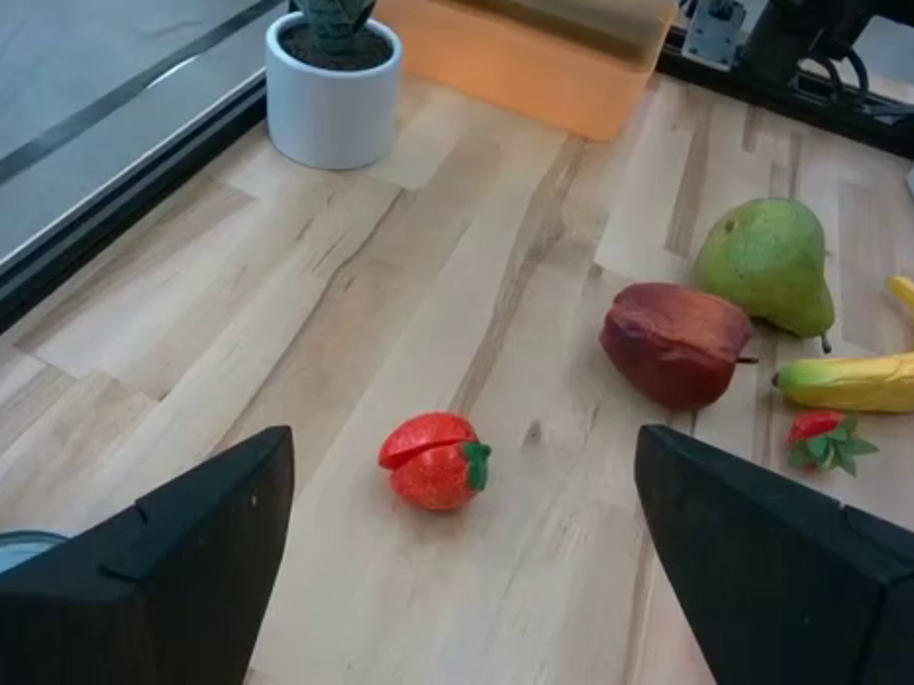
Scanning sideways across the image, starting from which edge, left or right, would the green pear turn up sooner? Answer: right
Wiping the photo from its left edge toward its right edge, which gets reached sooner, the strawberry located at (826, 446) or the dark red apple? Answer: the dark red apple
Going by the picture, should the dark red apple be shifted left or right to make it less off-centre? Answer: left
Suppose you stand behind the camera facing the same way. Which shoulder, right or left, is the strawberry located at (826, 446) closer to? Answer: right
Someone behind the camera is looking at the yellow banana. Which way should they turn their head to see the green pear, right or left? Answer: left
